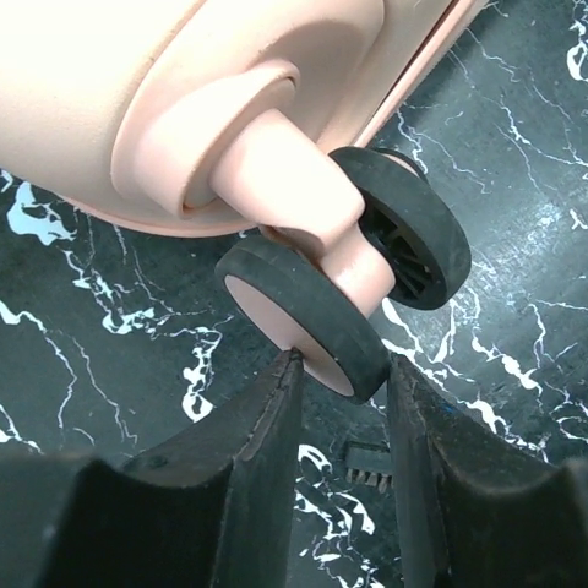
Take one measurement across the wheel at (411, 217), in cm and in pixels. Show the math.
Actual span ≈ 2.2 cm
Endpoints: (367, 237), (443, 204)
Apparent span = √((443 − 367)² + (237 − 204)²) = 83 px
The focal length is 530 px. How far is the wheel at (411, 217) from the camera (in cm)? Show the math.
Distance from the camera = focal length × actual span / apparent span = 530 × 2.2 / 83 = 14.0 cm
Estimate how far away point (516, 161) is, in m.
0.330
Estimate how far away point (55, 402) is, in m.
0.321
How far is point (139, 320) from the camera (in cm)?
32.1
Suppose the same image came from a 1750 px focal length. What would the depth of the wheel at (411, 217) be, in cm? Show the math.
Distance from the camera = focal length × actual span / apparent span = 1750 × 2.2 / 83 = 46.4 cm
